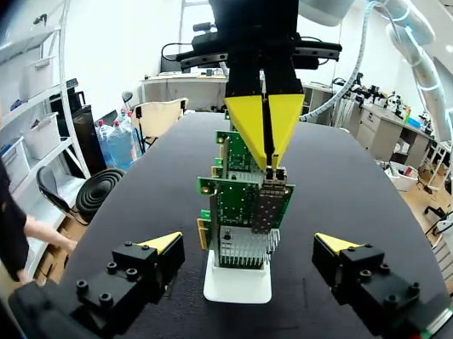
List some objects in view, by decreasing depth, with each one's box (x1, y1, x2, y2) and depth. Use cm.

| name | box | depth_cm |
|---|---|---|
| grey desk | [140, 74, 227, 110] | 282.2 |
| black computer monitor | [160, 54, 191, 73] | 253.8 |
| grey desk | [301, 82, 334, 126] | 250.6 |
| grey desk | [356, 105, 431, 168] | 150.6 |
| beige chair | [132, 98, 188, 153] | 125.9 |
| green circuit board | [216, 131, 259, 172] | 19.2 |
| white plastic stand | [204, 250, 272, 304] | 17.8 |
| green circuit board | [198, 178, 295, 229] | 12.5 |

